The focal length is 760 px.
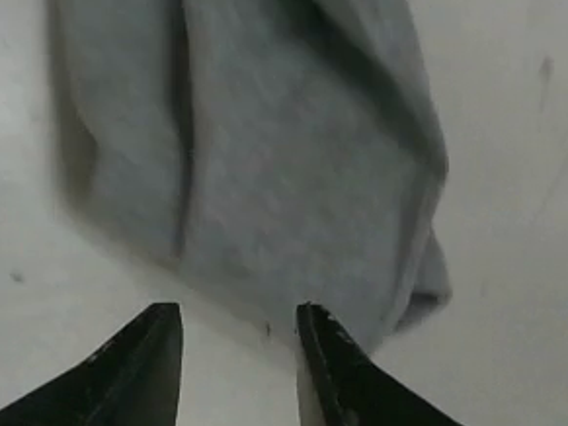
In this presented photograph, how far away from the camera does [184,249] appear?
25.5 cm

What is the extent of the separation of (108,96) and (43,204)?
40 mm

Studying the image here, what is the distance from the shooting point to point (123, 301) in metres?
0.25

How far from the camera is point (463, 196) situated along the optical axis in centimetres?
34.5

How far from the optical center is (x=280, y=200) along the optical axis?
27.2cm

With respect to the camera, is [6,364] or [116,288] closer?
[6,364]

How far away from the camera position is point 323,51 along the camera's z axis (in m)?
0.28

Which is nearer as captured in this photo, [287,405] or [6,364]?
[6,364]

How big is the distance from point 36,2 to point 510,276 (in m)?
0.24

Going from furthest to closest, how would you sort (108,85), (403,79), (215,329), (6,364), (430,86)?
(430,86) > (403,79) > (215,329) > (108,85) > (6,364)

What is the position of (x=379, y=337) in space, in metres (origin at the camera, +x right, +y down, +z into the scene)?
(0.037, 0.048, 0.297)

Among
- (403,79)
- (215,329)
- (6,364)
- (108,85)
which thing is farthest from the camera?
(403,79)

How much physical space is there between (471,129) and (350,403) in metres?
0.28

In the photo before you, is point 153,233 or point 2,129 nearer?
point 2,129

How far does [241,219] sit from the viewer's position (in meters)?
0.26

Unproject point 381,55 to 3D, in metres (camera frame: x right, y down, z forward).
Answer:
(0.036, -0.059, 0.288)

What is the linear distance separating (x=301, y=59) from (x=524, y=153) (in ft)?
0.48

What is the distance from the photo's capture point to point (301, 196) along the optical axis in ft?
0.91

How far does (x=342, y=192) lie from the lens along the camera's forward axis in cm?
28.9

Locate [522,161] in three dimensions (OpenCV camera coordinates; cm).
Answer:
(11.5, -2.5, 37.2)

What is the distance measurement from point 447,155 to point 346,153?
0.07 m

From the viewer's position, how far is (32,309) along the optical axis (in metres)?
0.23

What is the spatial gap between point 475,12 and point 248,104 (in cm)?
15.6
